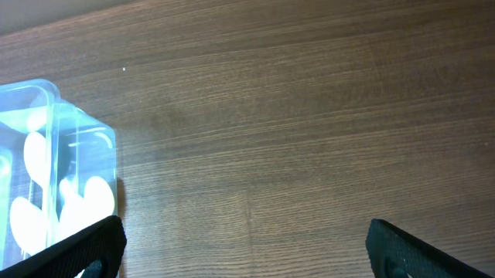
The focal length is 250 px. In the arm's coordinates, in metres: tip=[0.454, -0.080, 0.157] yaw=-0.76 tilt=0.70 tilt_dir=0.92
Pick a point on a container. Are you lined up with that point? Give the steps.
Container: pixel (57, 143)
Spot straight below the gripper: (261, 215)
Offset right in the picture ≈ -0.238 m
Offset up in the picture ≈ 0.077 m
Picture right, in the arm's axes = (cos(yaw), sin(yaw)) = (cos(-0.76), sin(-0.76)) = (0.725, -0.689)
Picture up, in the arm's axes = (-sin(yaw), cos(yaw)) = (0.689, 0.725)
Move = offset right × picture right + offset up × picture up = -0.238 × (0.725, -0.689) + 0.077 × (0.689, 0.725) = (-0.119, 0.220) m
New position = tip + move = (0.454, -0.080) + (-0.119, 0.220) = (0.335, 0.140) m
Length of the move = √((-0.119)² + 0.220²) = 0.250 m
Lined up (within 0.02 m)? 0.250 ≥ 0.02, so no
